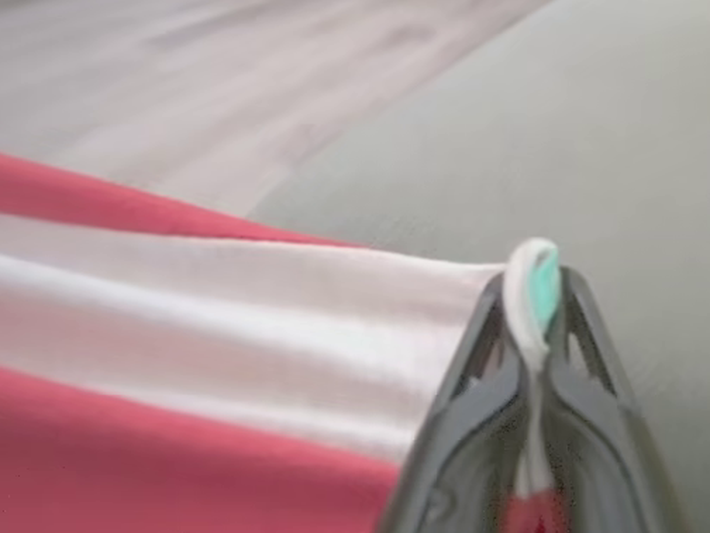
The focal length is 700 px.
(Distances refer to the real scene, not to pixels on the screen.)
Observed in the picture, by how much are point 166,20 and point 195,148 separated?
0.737m

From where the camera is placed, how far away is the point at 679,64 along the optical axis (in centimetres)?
73.7

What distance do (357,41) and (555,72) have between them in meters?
1.200

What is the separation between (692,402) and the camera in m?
0.381

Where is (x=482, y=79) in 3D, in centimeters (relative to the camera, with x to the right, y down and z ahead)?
(12.9, -19.3, 70.2)

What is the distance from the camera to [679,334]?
39.8 centimetres

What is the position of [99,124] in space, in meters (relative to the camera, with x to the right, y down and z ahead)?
(-0.459, -0.264, 1.417)

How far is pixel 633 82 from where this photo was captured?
0.687 m

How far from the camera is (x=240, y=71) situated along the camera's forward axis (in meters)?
1.642

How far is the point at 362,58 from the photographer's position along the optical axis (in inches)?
67.94

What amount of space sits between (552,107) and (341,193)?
0.772ft

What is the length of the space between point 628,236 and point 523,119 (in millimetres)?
194

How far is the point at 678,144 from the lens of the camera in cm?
57.2

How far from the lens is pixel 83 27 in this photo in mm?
1841

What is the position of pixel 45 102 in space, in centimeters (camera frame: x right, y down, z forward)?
(-58.0, -31.9, 149.6)

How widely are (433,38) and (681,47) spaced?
1.148 meters

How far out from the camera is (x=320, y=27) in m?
1.910
